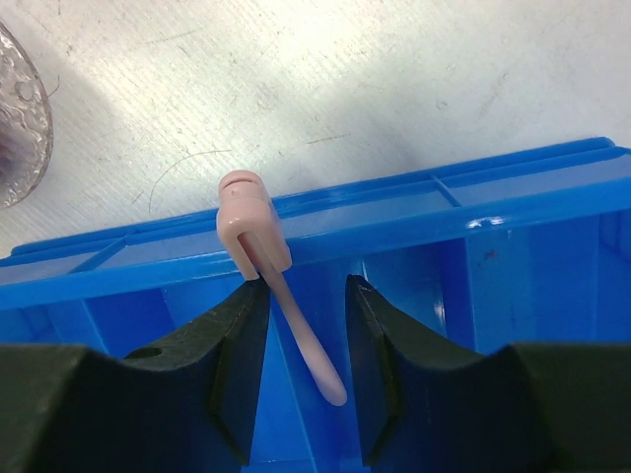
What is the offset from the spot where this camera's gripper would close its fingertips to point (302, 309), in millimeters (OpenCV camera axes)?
(-4, 26, 81)

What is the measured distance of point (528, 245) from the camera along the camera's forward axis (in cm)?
20.6

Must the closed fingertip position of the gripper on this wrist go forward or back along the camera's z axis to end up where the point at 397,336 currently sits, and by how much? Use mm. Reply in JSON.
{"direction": "back", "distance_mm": 63}

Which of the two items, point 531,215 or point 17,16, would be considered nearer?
point 531,215

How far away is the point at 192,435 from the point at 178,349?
0.019 metres

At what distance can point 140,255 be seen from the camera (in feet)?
0.562

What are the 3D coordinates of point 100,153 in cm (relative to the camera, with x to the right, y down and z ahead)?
(-11.7, -4.5, 21.2)

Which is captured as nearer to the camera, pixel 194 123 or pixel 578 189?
pixel 578 189

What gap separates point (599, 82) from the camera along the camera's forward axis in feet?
0.588

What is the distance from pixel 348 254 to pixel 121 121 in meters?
0.152

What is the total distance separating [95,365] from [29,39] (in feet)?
0.752

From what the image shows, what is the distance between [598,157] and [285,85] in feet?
0.483

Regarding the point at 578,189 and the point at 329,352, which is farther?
the point at 329,352

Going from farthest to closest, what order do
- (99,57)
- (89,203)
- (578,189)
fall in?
(89,203), (99,57), (578,189)

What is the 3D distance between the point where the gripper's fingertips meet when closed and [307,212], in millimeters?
42

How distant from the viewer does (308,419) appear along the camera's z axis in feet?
0.670

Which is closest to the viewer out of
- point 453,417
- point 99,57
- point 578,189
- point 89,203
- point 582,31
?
point 453,417

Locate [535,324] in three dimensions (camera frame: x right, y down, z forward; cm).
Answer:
(12.8, 5.1, 22.1)

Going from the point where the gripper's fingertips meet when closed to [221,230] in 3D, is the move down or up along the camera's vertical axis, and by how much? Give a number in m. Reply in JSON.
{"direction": "up", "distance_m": 0.020}

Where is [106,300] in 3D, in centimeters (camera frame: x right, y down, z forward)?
(-10.0, 3.2, 18.7)

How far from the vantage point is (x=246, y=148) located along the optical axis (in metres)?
0.204

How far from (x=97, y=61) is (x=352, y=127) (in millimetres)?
134

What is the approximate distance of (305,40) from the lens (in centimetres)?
18.4

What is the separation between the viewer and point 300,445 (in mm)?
268

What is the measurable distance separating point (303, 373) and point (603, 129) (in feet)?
0.638

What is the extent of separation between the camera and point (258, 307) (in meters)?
0.120

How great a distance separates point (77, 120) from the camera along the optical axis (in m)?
0.207
